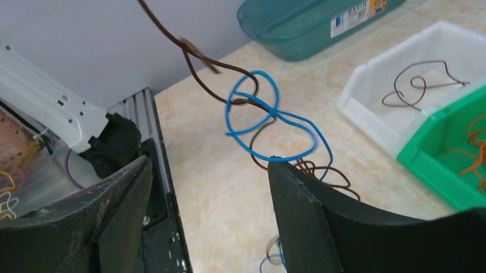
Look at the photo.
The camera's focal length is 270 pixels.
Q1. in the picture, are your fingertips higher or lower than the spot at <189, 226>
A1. Higher

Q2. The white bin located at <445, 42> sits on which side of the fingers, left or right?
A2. Right

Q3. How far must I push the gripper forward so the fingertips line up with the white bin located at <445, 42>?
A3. Approximately 251 mm

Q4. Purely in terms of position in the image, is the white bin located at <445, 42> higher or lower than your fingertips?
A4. Higher

